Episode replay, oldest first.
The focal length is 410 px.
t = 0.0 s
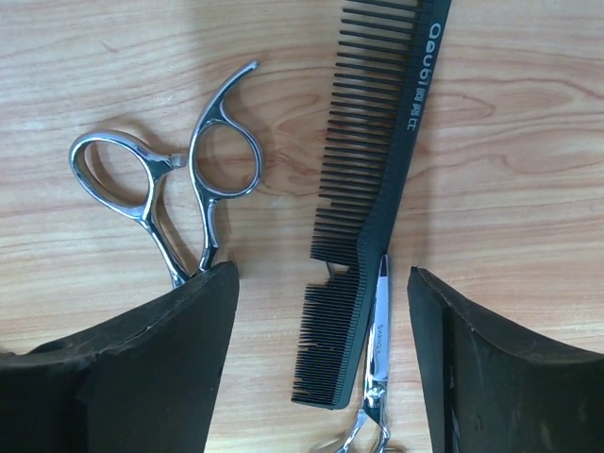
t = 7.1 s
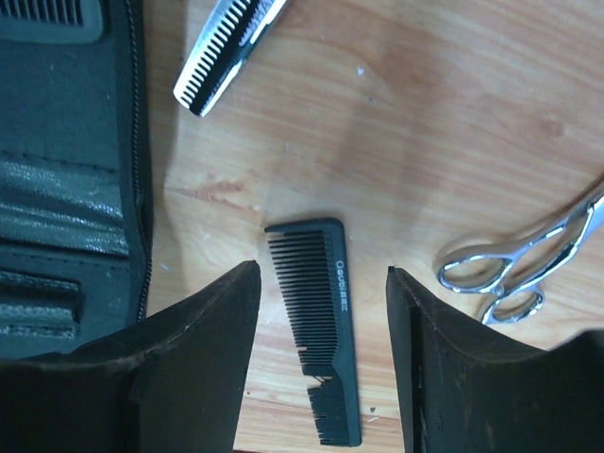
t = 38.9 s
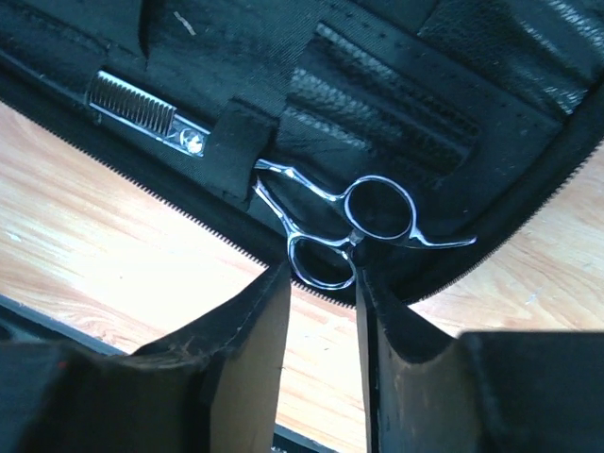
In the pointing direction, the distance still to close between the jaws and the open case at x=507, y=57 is 1.8cm.
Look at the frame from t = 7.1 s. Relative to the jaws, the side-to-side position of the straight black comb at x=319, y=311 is 0.2cm to the left.
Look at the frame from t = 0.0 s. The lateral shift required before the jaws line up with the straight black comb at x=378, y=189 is 2.0cm to the right.
